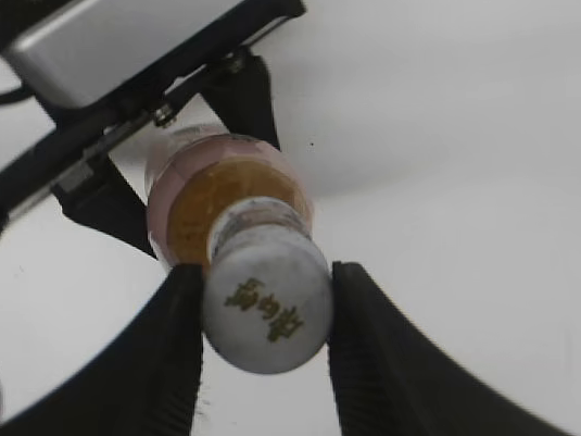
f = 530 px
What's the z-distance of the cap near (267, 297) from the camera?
107 mm
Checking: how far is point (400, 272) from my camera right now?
385 mm
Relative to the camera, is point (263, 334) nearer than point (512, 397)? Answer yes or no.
Yes
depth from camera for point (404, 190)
377 mm
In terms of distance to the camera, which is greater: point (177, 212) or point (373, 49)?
Point (373, 49)
